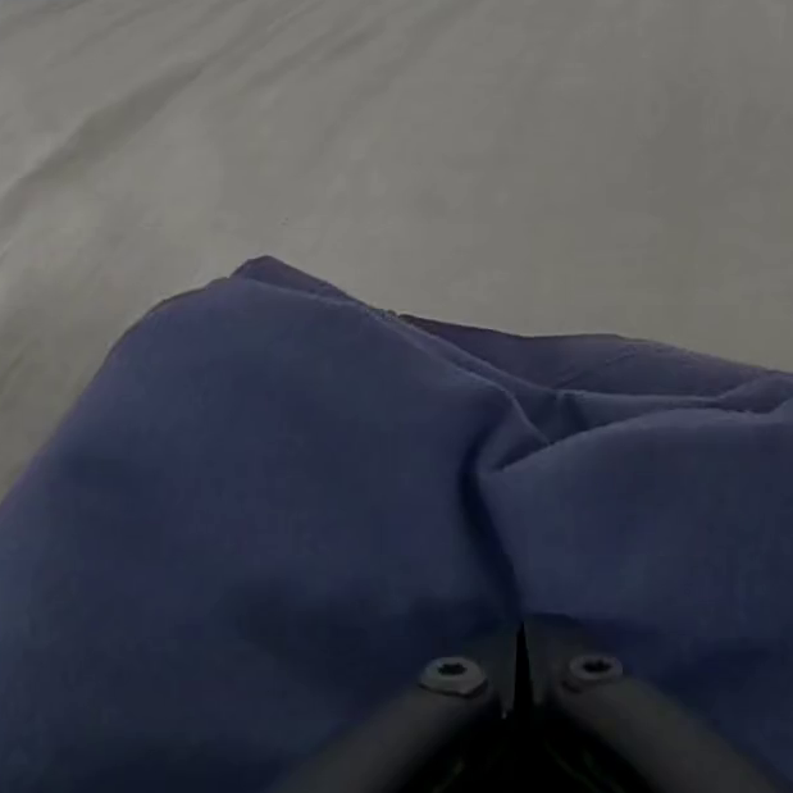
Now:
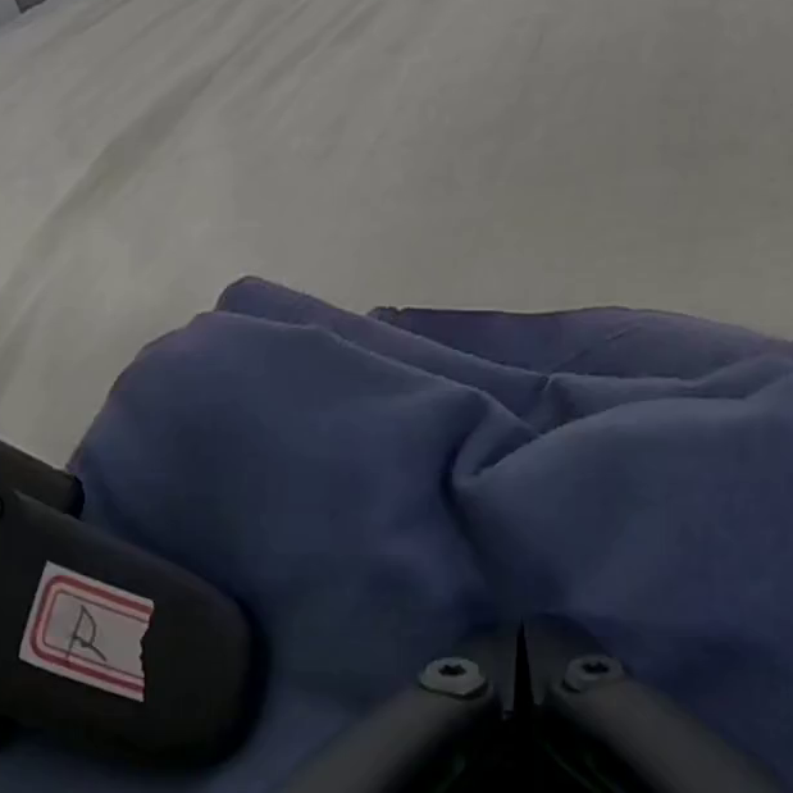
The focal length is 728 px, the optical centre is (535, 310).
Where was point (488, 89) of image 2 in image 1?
[481, 122]
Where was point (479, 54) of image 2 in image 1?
[472, 89]
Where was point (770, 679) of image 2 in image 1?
[764, 678]
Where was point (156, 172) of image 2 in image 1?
[135, 155]
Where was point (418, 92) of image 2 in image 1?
[410, 116]
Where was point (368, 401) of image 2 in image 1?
[378, 386]
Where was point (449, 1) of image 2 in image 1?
[441, 37]
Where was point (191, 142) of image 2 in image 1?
[173, 132]
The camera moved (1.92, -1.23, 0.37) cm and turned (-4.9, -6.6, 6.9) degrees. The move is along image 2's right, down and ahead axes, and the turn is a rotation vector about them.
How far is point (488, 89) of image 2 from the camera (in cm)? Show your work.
In image 1: (481, 122)
Lens distortion: small
Corrected for the turn = (481, 122) rotated by (4.9, 6.6, -6.9) degrees = (538, 58)
Parallax in x = 538 − 488 = 50 px
Pixels from centre = 538 − 535 = 3 px
Depth = (focal length × move right − pixels from centre × move ahead) ÷ parallax = (728 × 1.92 − 3 × 0.37) ÷ 50 = (1397.76 − 1.11) ÷ 50 = 1396.65 ÷ 50 = 27.9 cm
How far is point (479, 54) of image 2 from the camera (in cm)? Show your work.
In image 1: (472, 89)
Lens distortion: too large to triangulate
Depth ≈ 31.2 cm
